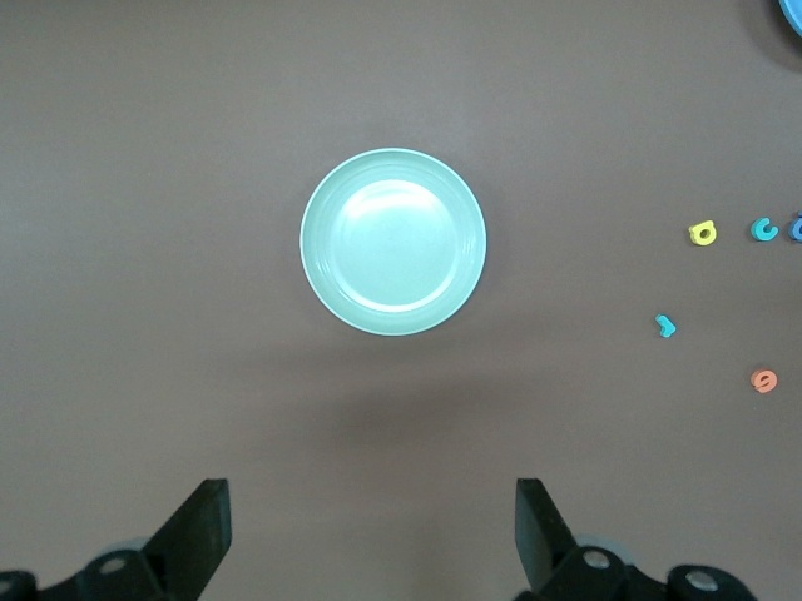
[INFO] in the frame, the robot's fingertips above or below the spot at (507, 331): Below.
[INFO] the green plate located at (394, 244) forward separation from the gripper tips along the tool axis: 37.9 cm.
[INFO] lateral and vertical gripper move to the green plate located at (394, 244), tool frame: 0.2 cm to the left; 9.6 cm up.
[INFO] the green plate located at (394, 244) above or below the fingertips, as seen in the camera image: Above.
